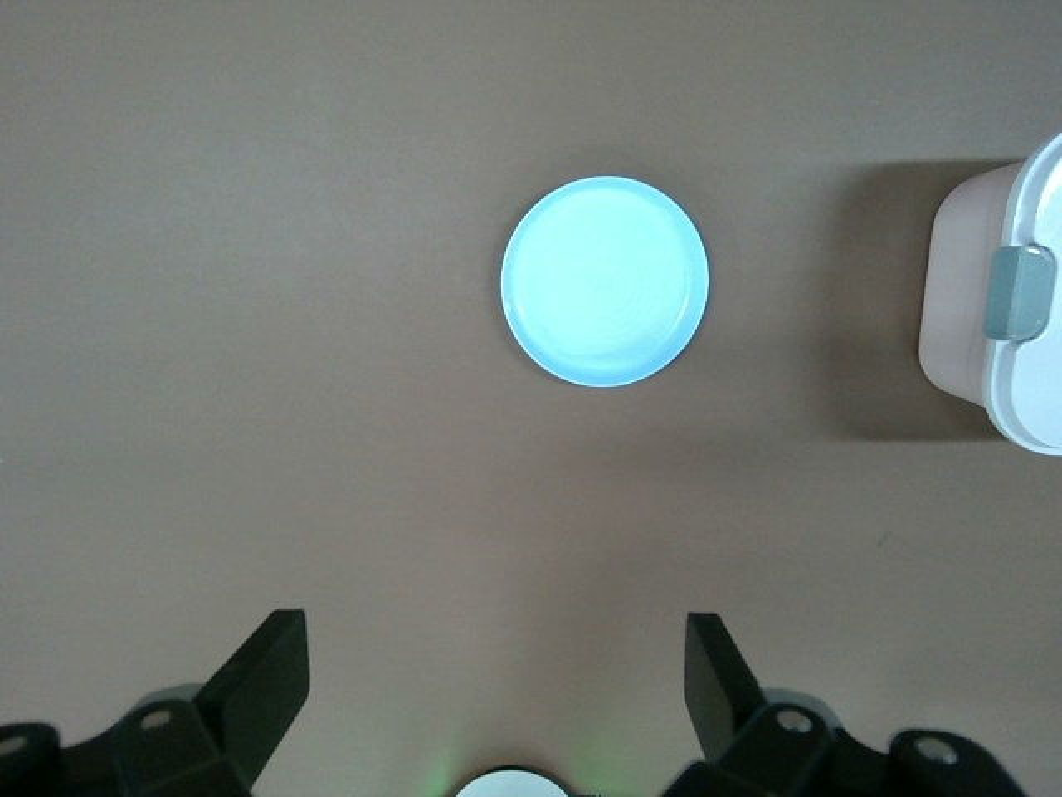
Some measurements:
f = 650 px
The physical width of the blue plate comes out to 18.5 cm.
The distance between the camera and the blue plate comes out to 59.1 cm.
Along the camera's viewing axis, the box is 44.7 cm out.
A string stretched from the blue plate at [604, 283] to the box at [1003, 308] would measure 30.4 cm.
